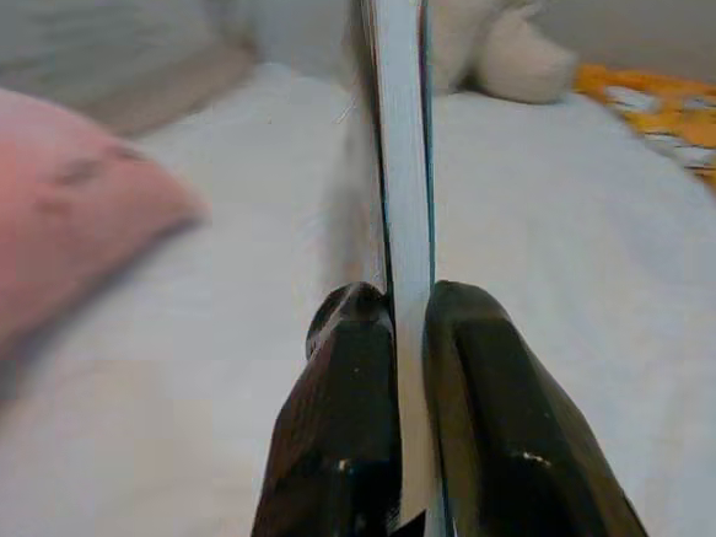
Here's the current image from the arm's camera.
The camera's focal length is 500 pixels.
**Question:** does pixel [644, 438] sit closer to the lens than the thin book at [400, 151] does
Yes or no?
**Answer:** No.

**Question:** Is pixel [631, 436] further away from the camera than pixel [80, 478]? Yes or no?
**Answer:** Yes.

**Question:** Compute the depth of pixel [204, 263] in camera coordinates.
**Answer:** Around 43.4 cm.

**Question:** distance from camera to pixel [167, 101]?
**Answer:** I'd say 85.2 cm.

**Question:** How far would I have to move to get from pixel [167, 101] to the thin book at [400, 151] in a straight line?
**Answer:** It's about 87.1 cm.

